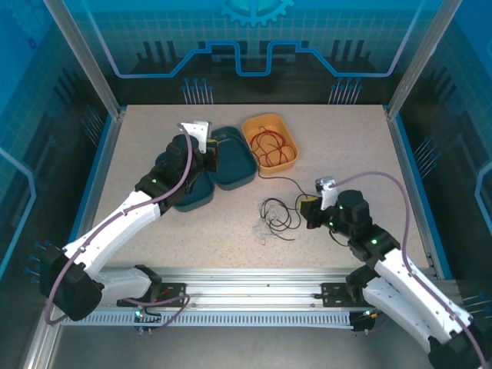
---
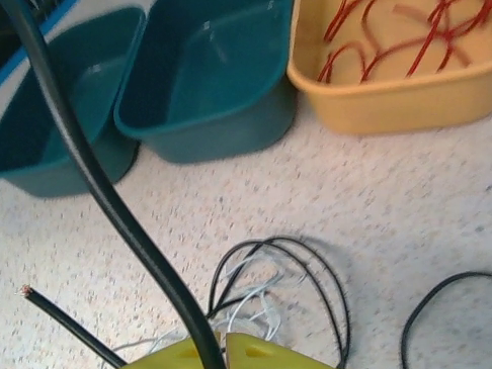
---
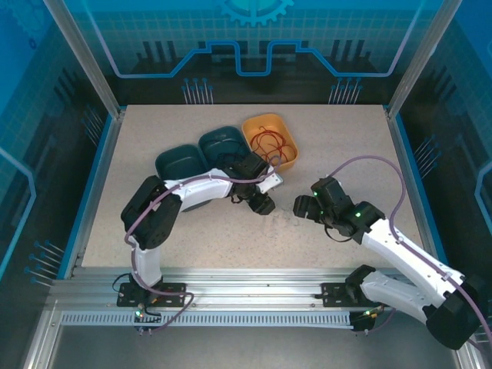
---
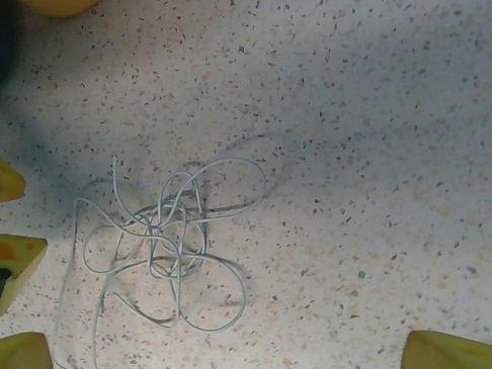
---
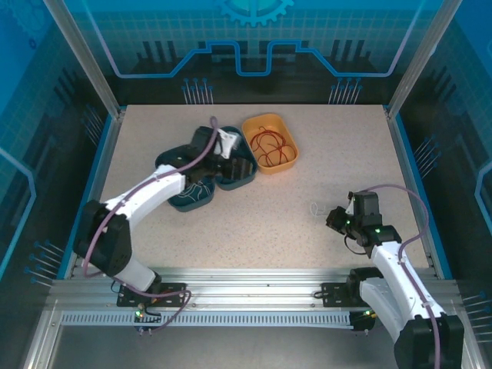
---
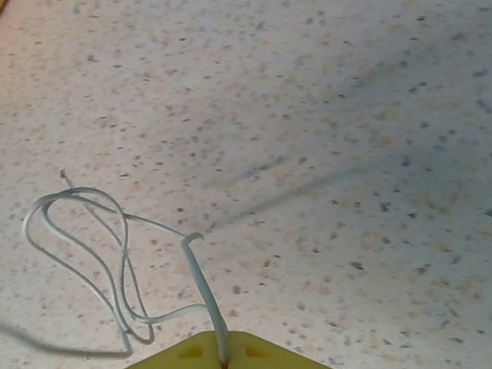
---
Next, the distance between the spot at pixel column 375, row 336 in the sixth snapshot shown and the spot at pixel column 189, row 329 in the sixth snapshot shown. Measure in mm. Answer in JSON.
{"value_mm": 79}
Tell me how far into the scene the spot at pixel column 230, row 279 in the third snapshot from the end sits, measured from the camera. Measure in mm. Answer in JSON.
{"value_mm": 220}
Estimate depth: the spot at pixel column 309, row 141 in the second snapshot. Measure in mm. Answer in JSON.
{"value_mm": 345}
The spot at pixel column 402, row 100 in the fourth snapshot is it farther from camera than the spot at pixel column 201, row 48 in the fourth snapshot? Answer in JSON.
{"value": false}
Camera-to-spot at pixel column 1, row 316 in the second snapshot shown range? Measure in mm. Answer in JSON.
{"value_mm": 350}
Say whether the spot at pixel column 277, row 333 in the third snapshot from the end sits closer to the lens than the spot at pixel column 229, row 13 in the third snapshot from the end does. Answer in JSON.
{"value": true}
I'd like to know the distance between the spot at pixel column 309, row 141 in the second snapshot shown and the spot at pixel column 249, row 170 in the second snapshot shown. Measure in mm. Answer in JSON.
{"value_mm": 56}
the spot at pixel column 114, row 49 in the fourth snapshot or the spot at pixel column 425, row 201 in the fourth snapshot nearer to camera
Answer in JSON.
{"value": "spot at pixel column 425, row 201 in the fourth snapshot"}
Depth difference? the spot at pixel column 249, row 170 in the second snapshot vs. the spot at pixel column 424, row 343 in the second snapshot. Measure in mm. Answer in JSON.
{"value_mm": 120}
